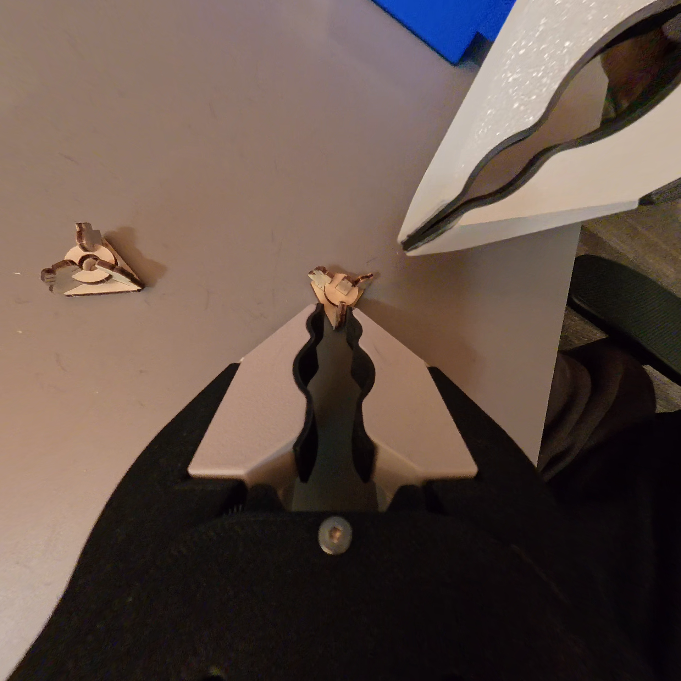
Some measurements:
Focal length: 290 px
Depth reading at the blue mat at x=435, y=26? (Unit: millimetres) approximately 213 mm
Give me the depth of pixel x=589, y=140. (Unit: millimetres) approximately 74 mm
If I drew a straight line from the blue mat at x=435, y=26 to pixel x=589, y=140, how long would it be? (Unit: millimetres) approximately 230 mm
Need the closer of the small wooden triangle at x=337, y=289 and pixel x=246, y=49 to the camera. the small wooden triangle at x=337, y=289
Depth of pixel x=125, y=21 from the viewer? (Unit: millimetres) approximately 158 mm
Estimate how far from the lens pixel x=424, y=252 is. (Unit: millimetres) approximately 108 mm
